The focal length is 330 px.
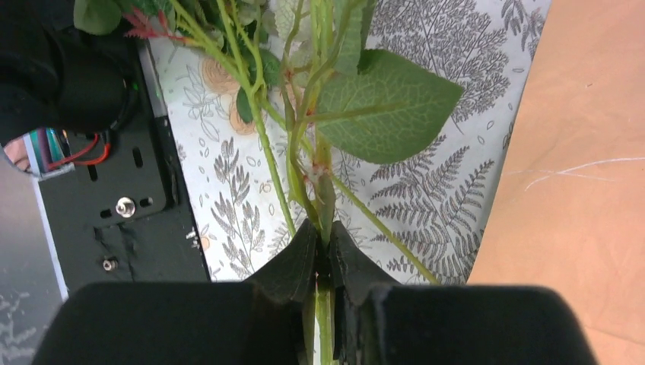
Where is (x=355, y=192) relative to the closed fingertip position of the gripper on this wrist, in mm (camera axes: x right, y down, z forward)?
(23, -14, 92)

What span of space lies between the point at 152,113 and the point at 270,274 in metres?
0.226

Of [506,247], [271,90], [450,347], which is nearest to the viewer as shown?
[450,347]

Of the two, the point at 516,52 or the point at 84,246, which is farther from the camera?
the point at 84,246

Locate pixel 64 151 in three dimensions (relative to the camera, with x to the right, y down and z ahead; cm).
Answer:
(-21.2, -2.8, 26.4)

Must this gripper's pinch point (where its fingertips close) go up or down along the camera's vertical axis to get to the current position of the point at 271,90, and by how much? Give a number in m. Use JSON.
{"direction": "up", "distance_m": 0.091}

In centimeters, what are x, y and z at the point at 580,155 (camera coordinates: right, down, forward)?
(17.1, -2.1, 21.8)

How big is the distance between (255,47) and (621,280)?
29.2cm

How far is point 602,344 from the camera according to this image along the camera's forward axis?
22.3cm

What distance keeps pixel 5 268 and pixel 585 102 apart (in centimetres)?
46.4

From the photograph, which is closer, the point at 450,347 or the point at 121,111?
the point at 450,347

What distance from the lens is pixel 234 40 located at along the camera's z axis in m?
0.221

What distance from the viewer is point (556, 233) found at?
220 mm

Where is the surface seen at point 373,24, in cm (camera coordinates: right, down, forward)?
(3.5, -11.7, 23.7)

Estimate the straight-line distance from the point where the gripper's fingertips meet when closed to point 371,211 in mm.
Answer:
98

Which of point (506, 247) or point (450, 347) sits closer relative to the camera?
point (450, 347)

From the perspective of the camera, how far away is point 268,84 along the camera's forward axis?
0.763 ft

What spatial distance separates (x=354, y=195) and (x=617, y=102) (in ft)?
0.608

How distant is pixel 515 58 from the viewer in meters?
0.227

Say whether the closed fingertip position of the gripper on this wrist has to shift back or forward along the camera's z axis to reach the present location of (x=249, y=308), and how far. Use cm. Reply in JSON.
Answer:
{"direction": "back", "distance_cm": 11.3}

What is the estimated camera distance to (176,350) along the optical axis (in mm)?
30

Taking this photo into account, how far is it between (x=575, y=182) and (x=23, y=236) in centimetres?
42.6

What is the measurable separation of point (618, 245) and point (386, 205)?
15.5cm

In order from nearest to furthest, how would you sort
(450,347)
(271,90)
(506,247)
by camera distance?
(450,347)
(506,247)
(271,90)

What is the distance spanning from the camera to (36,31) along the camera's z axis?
0.160 meters

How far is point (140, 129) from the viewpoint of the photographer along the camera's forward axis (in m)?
0.251

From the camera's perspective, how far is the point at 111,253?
0.856 ft
